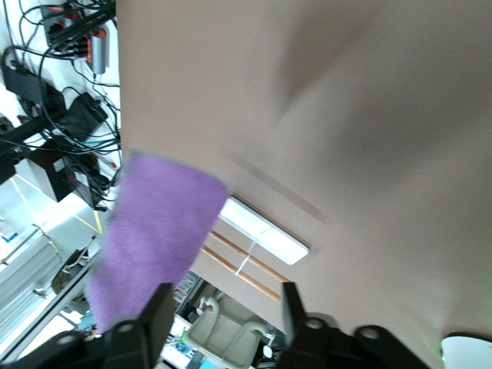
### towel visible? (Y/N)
Y

